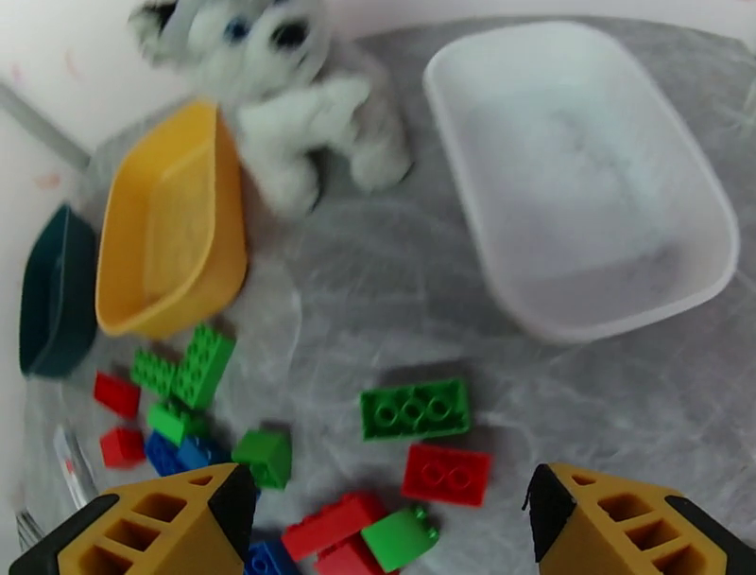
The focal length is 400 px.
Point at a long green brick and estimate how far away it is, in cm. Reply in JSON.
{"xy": [415, 409], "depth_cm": 23.2}
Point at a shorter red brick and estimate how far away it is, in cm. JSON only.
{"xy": [447, 472], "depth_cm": 20.9}
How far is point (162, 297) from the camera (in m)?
0.350
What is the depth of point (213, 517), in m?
0.065
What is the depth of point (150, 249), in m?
0.380
